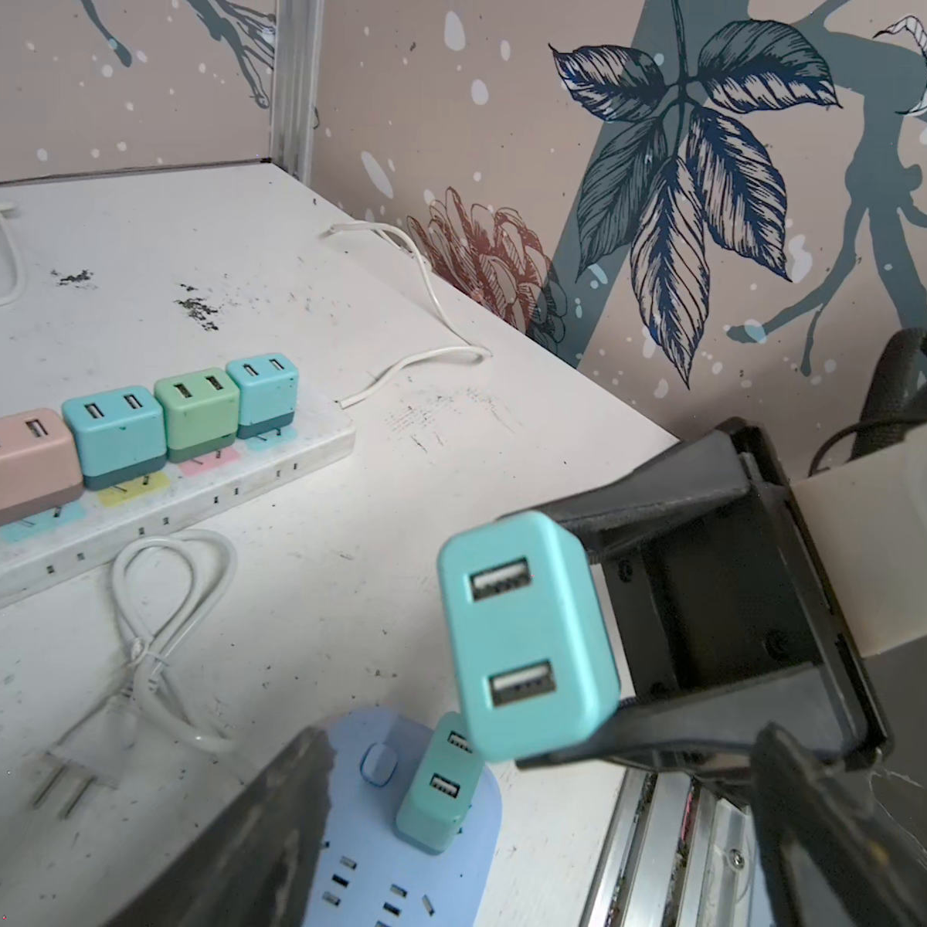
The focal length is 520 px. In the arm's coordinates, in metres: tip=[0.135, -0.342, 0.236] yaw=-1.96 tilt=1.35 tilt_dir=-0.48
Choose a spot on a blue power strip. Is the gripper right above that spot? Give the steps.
Blue power strip: at (377, 883)
Where the gripper would land: (533, 753)
Gap right in the image ≈ 0.003 m
Gap up in the image ≈ 0.023 m, after correcting for the viewing angle (in raw pixels, the point is below the landing spot)
Image right, in the arm's axes = (cos(yaw), sin(yaw)) = (cos(-1.96), sin(-1.96)) = (-0.379, -0.925)
Image up, in the arm's axes = (-sin(yaw), cos(yaw)) = (0.925, -0.379)
Move = gap right × image right + gap up × image up = 0.003 × (-0.379, -0.925) + 0.023 × (0.925, -0.379) = (0.020, -0.011) m
New position = tip + move = (0.135, -0.342) + (0.020, -0.011) = (0.155, -0.353) m
Distance to move = √(0.020² + (-0.011)²) = 0.023 m
Lined up (within 0.02 m)? 0.023 ≥ 0.02, so no
